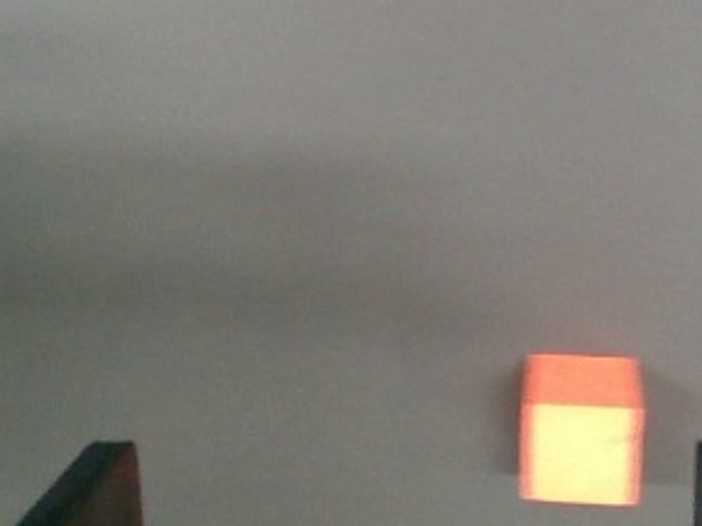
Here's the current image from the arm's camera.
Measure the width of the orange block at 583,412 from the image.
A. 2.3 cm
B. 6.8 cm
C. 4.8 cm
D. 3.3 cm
B
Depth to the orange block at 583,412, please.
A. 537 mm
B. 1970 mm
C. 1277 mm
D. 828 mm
A
